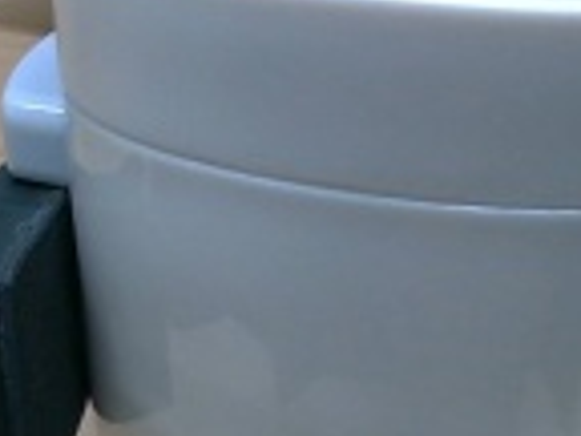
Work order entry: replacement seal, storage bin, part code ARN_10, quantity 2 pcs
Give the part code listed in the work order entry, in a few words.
Part code ARN_10
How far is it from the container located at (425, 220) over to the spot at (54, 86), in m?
0.039 meters
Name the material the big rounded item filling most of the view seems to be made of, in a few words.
Smooth, glossy plastic
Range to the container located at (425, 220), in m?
0.060 meters
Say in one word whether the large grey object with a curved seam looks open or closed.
Closed
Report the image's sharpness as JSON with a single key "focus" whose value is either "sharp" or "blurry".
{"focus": "blurry"}
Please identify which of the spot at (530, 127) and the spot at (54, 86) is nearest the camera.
the spot at (530, 127)
